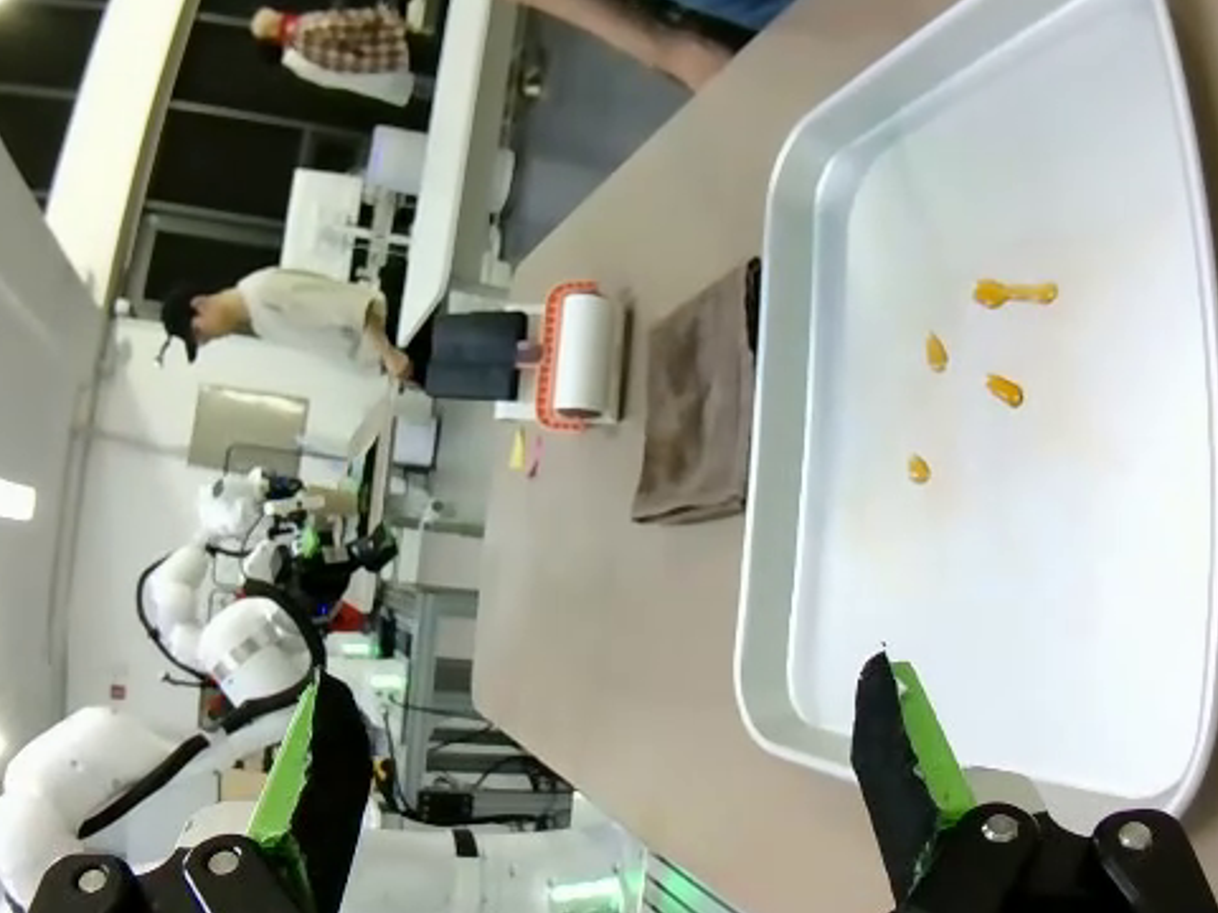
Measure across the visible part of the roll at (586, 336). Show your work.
Real size ≈ 11.2 cm
Endpoints: (578, 418), (591, 292)
Size in the image = √((591 - 578)² + (418 - 292)²) = 127 px
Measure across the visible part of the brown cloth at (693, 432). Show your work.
Real size ≈ 16.4 cm
Endpoints: (688, 520), (703, 292)
Size in the image = √((703 - 688)² + (520 - 292)²) = 228 px
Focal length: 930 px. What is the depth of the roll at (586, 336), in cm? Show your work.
Depth = focal length · real size / size in the image = 930 · 11.2 / 127 = 82.0 cm
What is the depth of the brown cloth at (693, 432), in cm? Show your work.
Depth = focal length · real size / size in the image = 930 · 16.4 / 228 = 66.9 cm
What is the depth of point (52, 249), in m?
4.365
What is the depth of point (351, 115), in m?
6.160
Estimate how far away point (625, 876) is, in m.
0.937
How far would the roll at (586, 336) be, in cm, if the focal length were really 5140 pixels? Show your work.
Depth = focal length · real size / size in the image = 5140 · 11.2 / 127 = 453.3 cm
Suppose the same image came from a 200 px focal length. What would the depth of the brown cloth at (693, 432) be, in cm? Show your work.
Depth = focal length · real size / size in the image = 200 · 16.4 / 228 = 14.4 cm
